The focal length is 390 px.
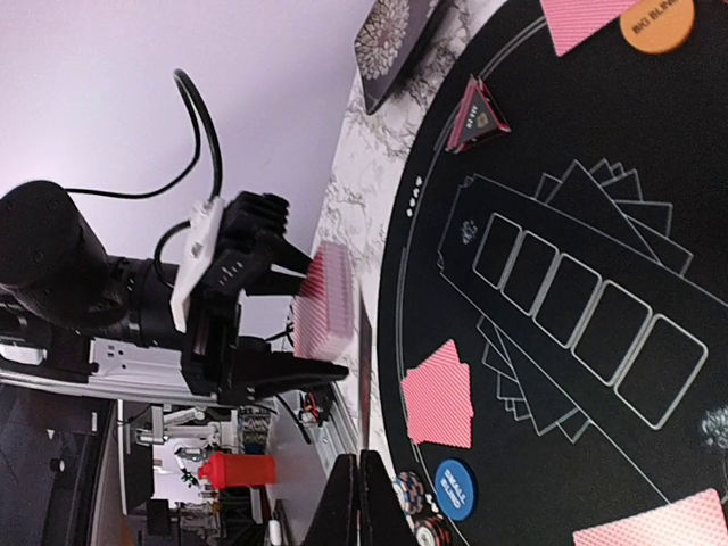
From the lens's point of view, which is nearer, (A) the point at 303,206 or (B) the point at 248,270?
(B) the point at 248,270

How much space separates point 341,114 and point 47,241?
1.967 ft

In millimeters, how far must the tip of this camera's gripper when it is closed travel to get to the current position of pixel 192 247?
120

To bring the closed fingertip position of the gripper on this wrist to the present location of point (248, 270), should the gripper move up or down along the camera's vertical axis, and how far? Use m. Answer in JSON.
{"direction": "up", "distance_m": 0.052}

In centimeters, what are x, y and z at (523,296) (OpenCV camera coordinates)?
(10.7, 1.7, 23.2)

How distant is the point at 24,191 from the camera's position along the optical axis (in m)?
0.14

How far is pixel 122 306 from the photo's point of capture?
0.20 meters

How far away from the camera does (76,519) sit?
11.204ft

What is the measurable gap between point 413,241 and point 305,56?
0.44m

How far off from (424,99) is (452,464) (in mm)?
341

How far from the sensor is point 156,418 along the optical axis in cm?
89.4

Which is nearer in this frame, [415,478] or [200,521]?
[415,478]

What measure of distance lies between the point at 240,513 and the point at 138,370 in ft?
10.19

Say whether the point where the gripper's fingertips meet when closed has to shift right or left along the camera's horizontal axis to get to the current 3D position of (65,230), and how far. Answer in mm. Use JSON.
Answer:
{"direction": "left", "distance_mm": 135}

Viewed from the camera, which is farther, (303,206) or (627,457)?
(303,206)

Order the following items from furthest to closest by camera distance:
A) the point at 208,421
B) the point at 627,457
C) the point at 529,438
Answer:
the point at 208,421
the point at 529,438
the point at 627,457

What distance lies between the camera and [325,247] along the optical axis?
0.751ft

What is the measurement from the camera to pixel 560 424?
0.19 meters

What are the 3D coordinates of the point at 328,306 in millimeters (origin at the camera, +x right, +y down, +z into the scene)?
(-14, 20, 209)

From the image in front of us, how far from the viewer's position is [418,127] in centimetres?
38.7

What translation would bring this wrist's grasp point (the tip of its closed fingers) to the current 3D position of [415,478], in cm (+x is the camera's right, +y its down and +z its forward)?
(5.2, 12.9, 21.2)

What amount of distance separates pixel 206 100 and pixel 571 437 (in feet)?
2.20

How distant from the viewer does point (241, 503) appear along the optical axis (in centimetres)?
295.4

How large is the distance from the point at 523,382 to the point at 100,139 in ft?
2.31

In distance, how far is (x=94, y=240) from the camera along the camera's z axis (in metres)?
0.18

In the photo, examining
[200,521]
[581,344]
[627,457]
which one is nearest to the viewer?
[627,457]

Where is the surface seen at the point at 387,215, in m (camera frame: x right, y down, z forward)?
(0.036, -0.060, 0.433)
